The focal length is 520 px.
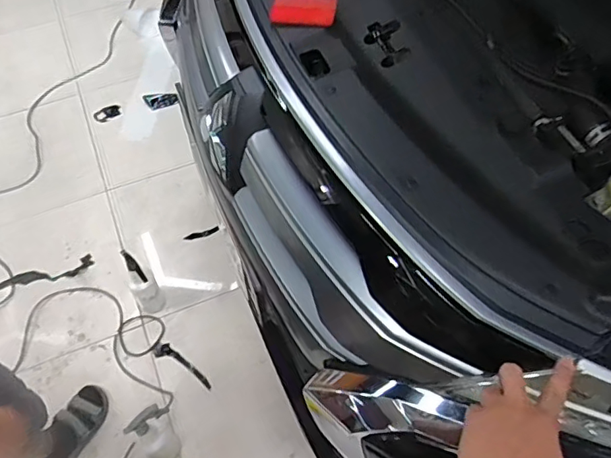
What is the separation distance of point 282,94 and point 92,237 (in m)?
1.343

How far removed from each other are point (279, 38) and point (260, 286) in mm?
387

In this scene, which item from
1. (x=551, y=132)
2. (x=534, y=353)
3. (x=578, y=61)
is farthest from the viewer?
(x=578, y=61)

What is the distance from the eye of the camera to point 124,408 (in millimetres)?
1516

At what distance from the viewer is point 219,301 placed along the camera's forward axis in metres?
1.597

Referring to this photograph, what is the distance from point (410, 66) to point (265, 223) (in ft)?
1.053

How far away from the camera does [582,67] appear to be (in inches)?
31.50

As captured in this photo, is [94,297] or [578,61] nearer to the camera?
[578,61]

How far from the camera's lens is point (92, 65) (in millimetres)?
2384

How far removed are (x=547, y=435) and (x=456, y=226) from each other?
23.4cm

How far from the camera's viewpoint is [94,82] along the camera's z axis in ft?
7.445

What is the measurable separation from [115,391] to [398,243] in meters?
1.238

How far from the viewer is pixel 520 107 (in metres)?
0.730

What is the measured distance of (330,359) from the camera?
27.77 inches

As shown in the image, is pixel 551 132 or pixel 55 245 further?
pixel 55 245

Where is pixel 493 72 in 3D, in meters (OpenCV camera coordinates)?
(0.273, -0.227, 0.755)

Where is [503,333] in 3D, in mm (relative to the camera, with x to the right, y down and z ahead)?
(208, 110, 546)

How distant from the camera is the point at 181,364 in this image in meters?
1.577

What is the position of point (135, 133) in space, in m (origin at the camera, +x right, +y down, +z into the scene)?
(-0.705, -0.396, 2.155)

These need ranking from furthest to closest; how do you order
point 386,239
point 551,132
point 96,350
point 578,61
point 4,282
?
point 4,282
point 96,350
point 578,61
point 551,132
point 386,239

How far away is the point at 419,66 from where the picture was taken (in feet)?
2.555

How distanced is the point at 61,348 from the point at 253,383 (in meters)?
0.635

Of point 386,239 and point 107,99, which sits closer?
point 386,239
